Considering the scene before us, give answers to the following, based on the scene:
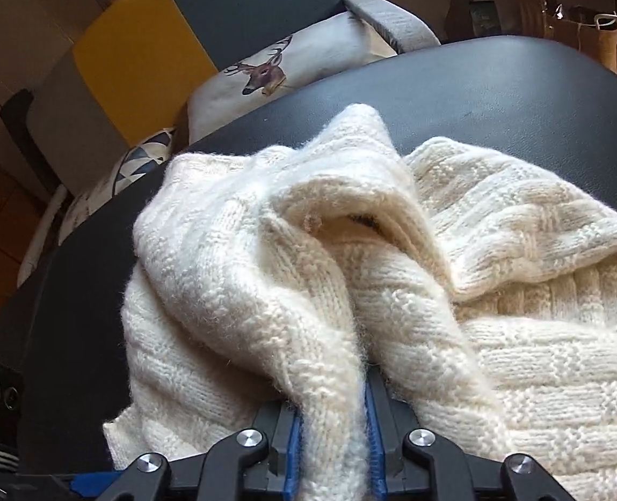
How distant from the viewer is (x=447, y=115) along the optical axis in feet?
0.835

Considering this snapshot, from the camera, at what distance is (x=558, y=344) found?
0.343ft

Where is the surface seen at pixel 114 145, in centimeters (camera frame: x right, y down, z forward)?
(-63.0, -35.1, 90.4)

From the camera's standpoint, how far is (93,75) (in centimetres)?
74.4

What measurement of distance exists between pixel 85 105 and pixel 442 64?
1.022m

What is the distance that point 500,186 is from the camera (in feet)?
0.480

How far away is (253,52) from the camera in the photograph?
75.8 centimetres

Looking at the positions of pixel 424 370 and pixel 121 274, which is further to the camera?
pixel 121 274

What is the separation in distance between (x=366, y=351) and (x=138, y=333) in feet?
0.377

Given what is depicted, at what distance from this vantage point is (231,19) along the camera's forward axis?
2.280ft

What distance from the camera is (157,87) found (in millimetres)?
800

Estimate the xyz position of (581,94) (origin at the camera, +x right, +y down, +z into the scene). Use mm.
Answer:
(248, -158, 205)

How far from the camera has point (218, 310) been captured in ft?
0.357

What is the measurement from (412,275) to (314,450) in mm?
63

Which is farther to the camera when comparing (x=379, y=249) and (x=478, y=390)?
(x=379, y=249)

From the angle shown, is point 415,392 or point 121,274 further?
point 121,274

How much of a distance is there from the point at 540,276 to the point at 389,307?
0.277 ft

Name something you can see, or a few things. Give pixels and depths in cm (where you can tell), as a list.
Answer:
- cushion (290, 68): 62.3 cm
- cream knitted sweater (451, 320)
- chair (199, 14): 67.7 cm
- black table (586, 95): 20.2 cm
